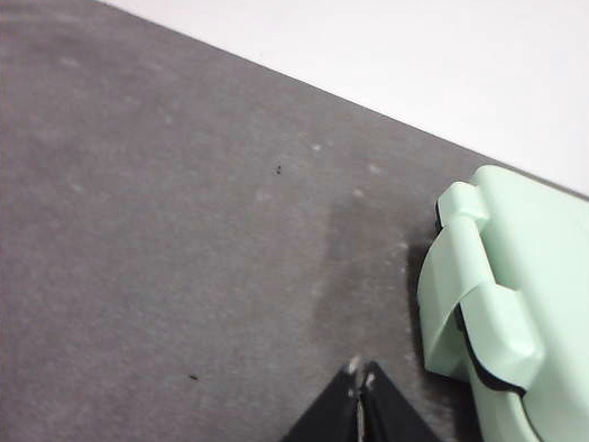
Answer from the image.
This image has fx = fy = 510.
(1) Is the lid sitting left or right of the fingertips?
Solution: Right.
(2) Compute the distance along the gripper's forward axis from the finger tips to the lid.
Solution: 131 mm.
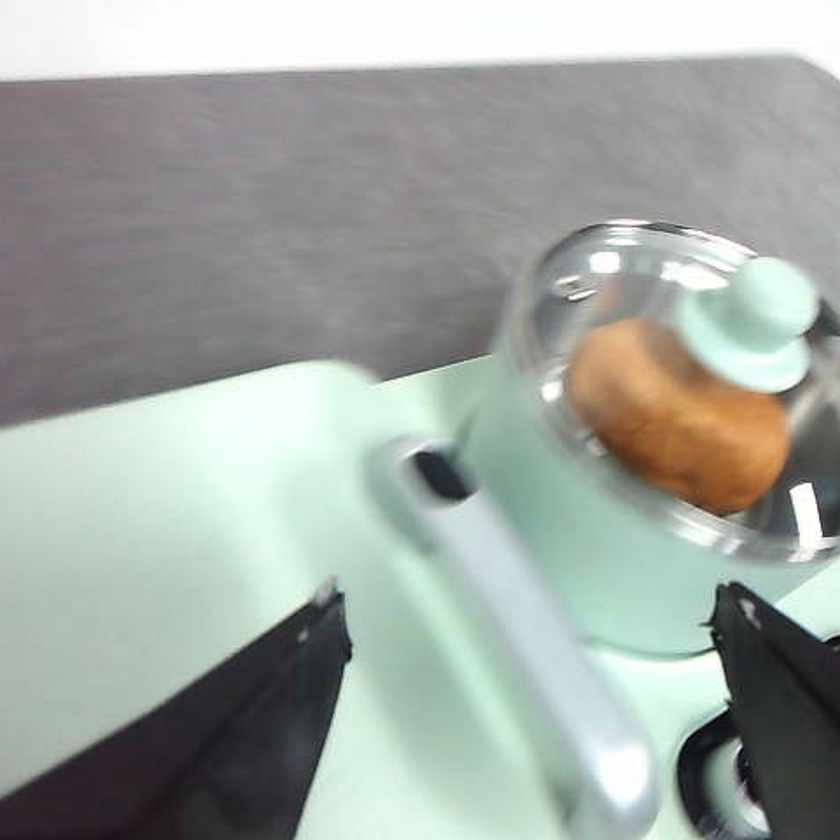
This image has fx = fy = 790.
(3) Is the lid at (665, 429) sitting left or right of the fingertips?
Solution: Right.
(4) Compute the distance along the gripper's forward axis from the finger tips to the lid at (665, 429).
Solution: 167 mm.
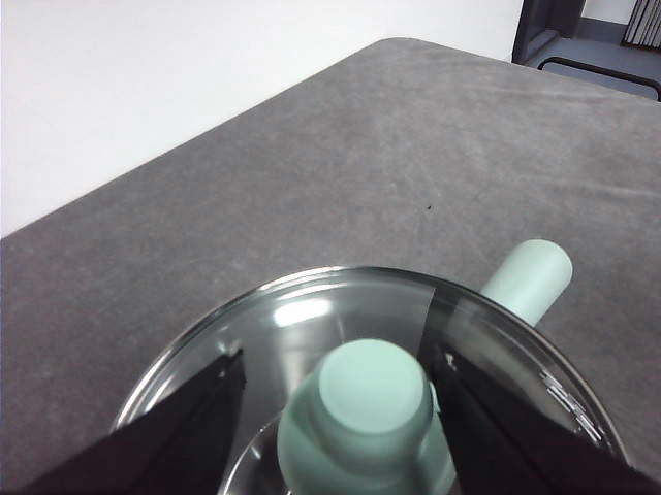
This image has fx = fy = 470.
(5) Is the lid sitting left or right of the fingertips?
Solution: Left.
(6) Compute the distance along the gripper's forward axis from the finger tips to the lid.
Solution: 68 mm.
